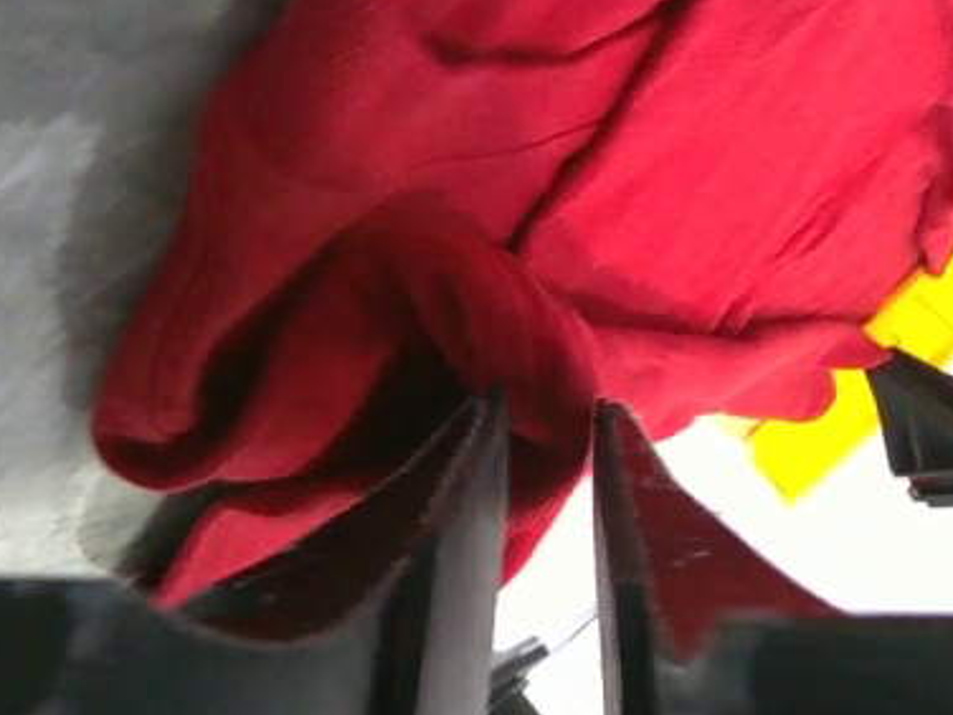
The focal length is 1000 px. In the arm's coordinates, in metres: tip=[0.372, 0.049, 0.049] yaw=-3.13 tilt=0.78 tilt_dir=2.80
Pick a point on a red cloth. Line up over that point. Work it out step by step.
Red cloth: pixel (670, 51)
Going straight down, the gripper lands at: (509, 375)
Offset right in the picture ≈ 0.054 m
Offset up in the picture ≈ 0.012 m
Picture right, in the arm's axes = (cos(yaw), sin(yaw)) = (cos(-3.13), sin(-3.13)) = (-1.000, -0.012)
Picture up, in the arm's axes = (-sin(yaw), cos(yaw)) = (0.012, -1.000)
Move = offset right × picture right + offset up × picture up = 0.054 × (-1.000, -0.012) + 0.012 × (0.012, -1.000) = (-0.054, -0.013) m
Target = tip + move = (0.372, 0.049) + (-0.054, -0.013) = (0.318, 0.036) m
Length of the move = √((-0.054)² + (-0.013)²) = 0.056 m
Lined up already (within 0.02 m)? 0.056 ≥ 0.02, so no
